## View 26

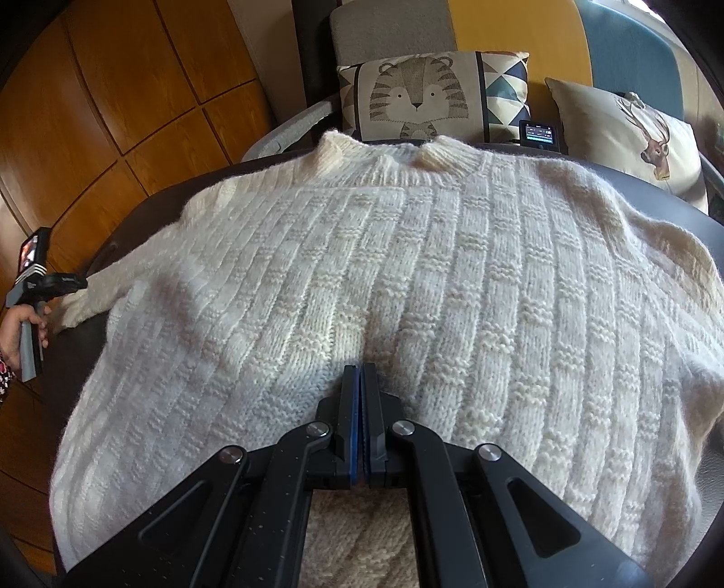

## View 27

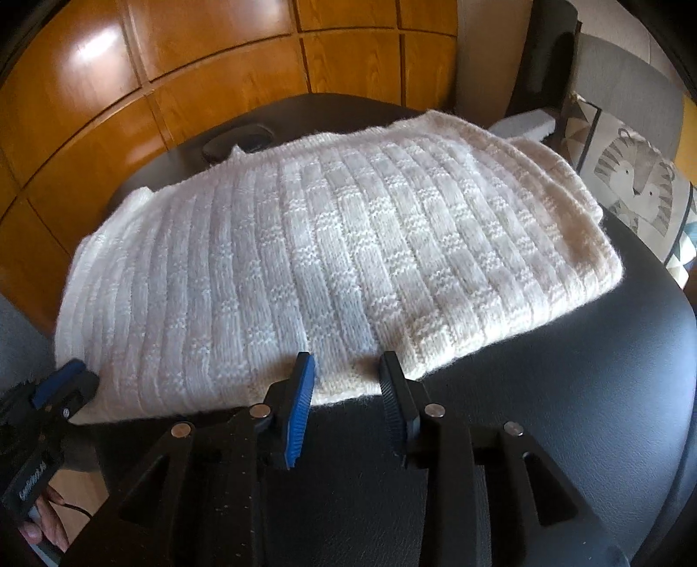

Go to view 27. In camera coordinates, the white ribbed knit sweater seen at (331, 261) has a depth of 138 millimeters.
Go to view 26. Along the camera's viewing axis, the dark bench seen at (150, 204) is 574 millimeters out.
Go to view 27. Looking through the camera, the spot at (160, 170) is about 379 millimeters away.
